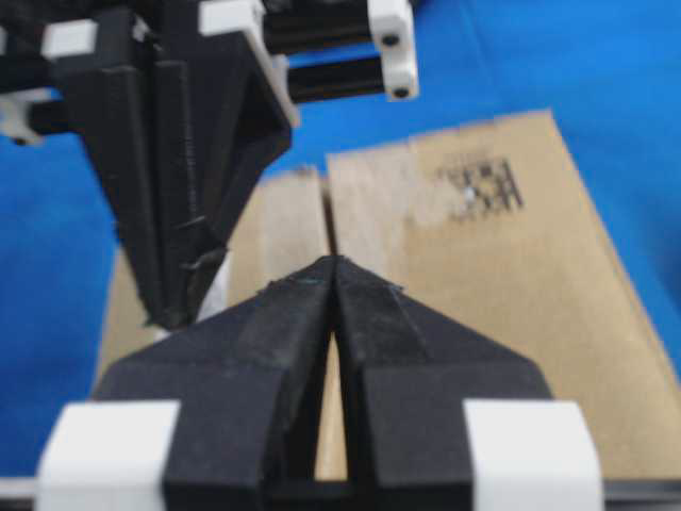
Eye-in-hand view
Which one is closer to the lens, the point at (301, 144) or the point at (261, 273), in this image?
Answer: The point at (261, 273).
what is distance of the point at (50, 418) to the camera
Answer: 401 mm.
please estimate depth for the point at (425, 442)
Answer: 65 mm.
How far away from the viewer does the point at (509, 111) sit?
Answer: 462 mm.
Estimate how far from the lens the point at (97, 484) is.
Answer: 62 mm.
Let me check the distance from the point at (261, 273) to the point at (295, 145).
Answer: 233 mm.
Find the distance between the point at (295, 145) and the camera.
Answer: 495 mm.
